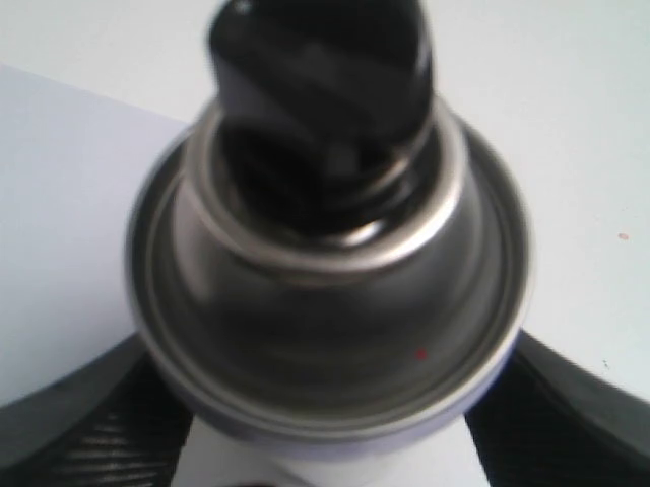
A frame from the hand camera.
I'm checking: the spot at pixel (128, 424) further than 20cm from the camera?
No
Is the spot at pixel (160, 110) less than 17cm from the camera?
No
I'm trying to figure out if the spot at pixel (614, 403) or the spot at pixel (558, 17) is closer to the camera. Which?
The spot at pixel (614, 403)
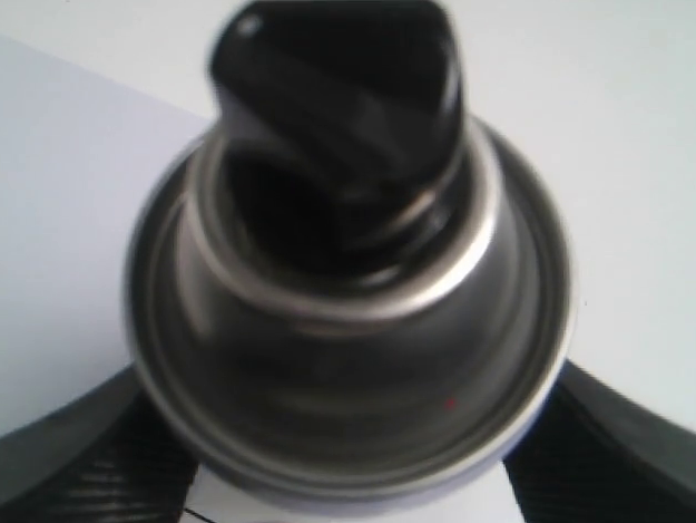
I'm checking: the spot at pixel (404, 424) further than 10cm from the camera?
No
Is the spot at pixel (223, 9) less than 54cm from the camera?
Yes
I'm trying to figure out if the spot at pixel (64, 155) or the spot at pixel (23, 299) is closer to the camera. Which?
The spot at pixel (23, 299)
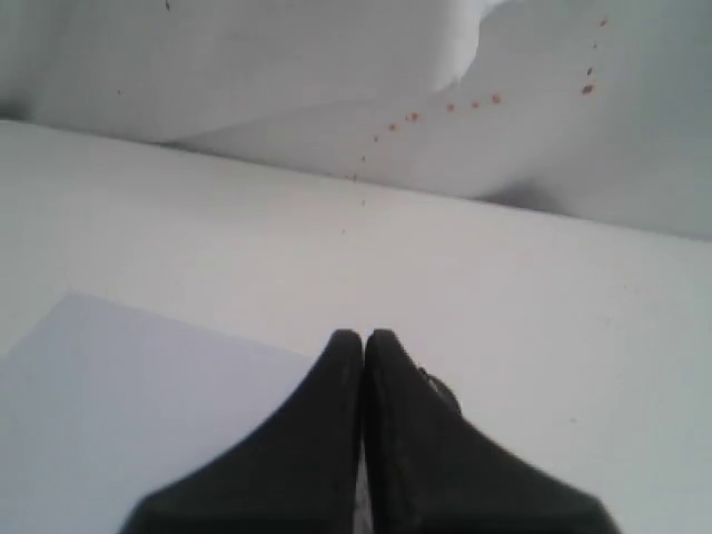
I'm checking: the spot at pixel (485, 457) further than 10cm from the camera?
No
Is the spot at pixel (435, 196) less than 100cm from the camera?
Yes
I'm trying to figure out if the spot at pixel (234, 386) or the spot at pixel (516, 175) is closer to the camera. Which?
The spot at pixel (234, 386)
